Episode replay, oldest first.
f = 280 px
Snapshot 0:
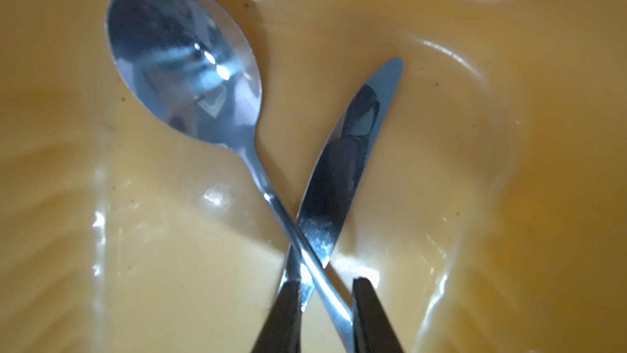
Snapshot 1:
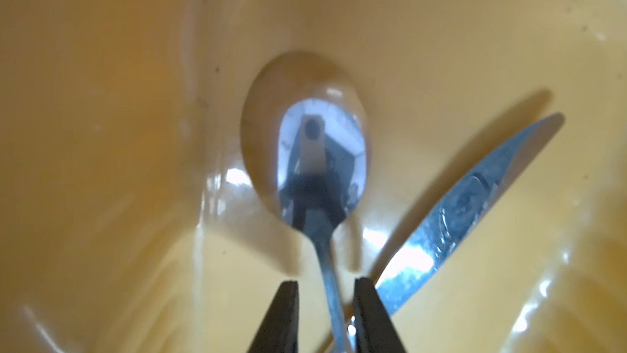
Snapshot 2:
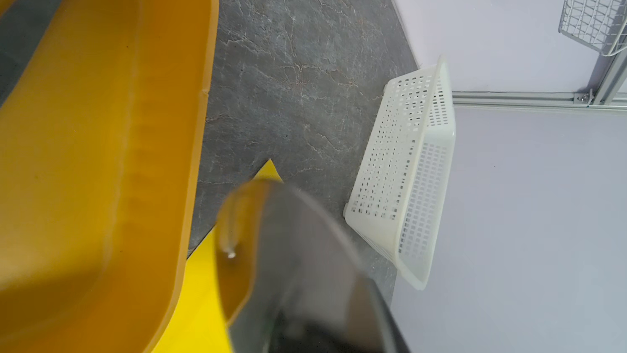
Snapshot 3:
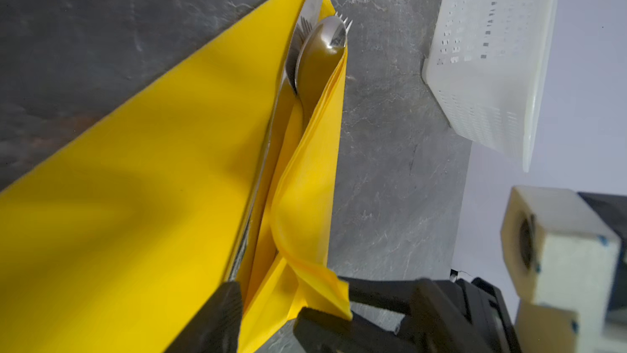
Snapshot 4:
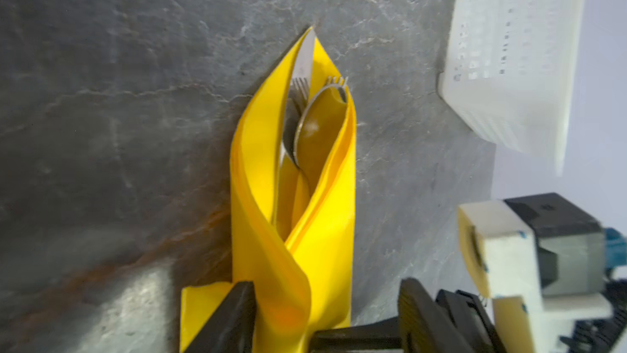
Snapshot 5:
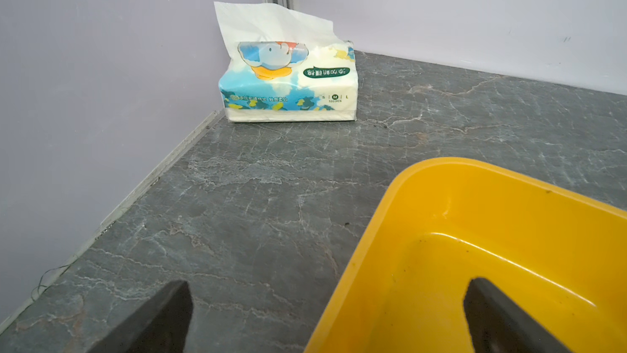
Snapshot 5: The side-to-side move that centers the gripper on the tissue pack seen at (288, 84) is 0.03 m left.
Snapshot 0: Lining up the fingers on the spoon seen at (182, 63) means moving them 0.04 m left and 0.07 m up.
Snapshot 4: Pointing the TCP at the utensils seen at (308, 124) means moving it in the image up.
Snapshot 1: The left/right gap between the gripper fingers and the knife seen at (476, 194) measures 0.05 m right.
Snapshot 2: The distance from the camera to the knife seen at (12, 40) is 0.14 m.
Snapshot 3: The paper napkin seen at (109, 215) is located 0.08 m from the end effector's fingertips.
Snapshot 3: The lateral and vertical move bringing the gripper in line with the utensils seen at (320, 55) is 0.00 m right and 0.05 m up.
